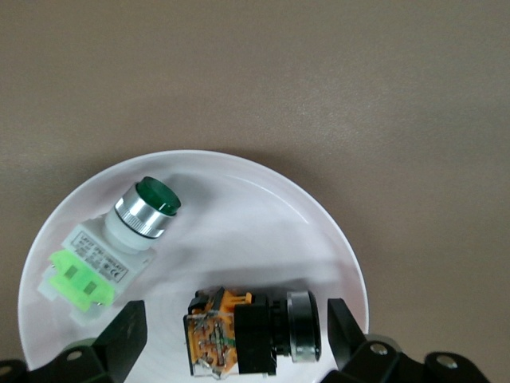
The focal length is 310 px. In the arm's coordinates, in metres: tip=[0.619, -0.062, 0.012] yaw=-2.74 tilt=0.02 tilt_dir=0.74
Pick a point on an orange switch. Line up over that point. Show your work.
Orange switch: at (246, 332)
Going straight down, the gripper lands at: (236, 305)
Offset right in the picture ≈ 0.006 m
Offset up in the picture ≈ -0.007 m
Picture right, in the arm's axes = (cos(yaw), sin(yaw)) = (cos(-2.74), sin(-2.74)) = (-0.920, -0.391)
Picture up, in the arm's axes = (-sin(yaw), cos(yaw)) = (0.391, -0.920)
Move = offset right × picture right + offset up × picture up = 0.006 × (-0.920, -0.391) + (-0.007) × (0.391, -0.920) = (-0.008, 0.004) m
Goal = tip + move = (0.619, -0.062) + (-0.008, 0.004) = (0.611, -0.058) m
Distance to move = √((-0.008)² + 0.004²) = 0.009 m
Lined up to begin with (within 0.02 m)? 0.009 < 0.02, so yes
